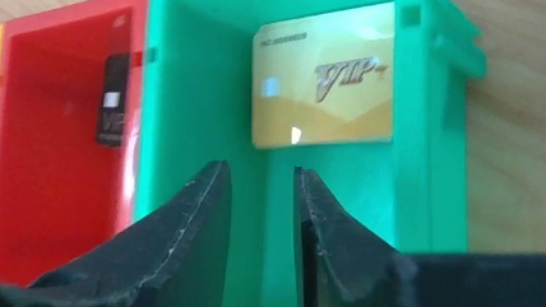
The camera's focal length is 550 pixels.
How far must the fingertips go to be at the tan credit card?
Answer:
Roughly 10.1 cm
